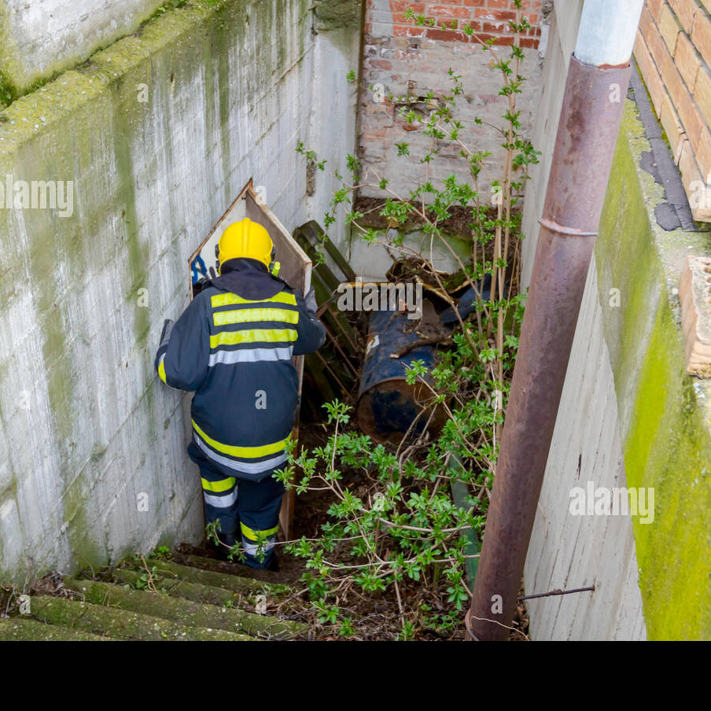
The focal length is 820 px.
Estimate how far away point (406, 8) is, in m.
6.93
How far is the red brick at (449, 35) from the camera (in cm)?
695.5
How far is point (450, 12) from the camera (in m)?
6.87
